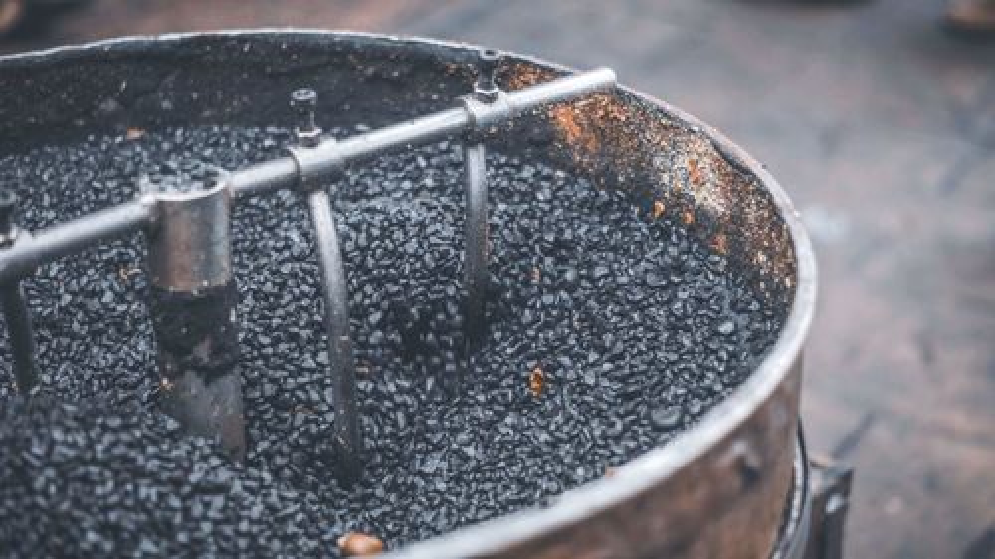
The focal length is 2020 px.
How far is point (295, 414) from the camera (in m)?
1.312
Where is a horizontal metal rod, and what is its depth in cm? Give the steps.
Pixel: (416, 132)
Edge pixels: (233, 184), (611, 76)
Size in the image = √((611 − 233)² + (184 − 76)²) = 393 px
True size ≈ 24.7 cm
Depth = focal length × true size ÷ size in the image = 2020 × 24.7 ÷ 393 = 127.0 cm
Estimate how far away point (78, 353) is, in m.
1.344
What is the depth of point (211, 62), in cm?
148.4
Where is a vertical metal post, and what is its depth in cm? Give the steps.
Pixel: (331, 297)
Edge pixels: (303, 90), (355, 480)
Size in the image = √((355 − 303)² + (480 − 90)²) = 393 px
True size ≈ 24.2 cm
Depth = focal length × true size ÷ size in the image = 2020 × 24.2 ÷ 393 = 124.4 cm
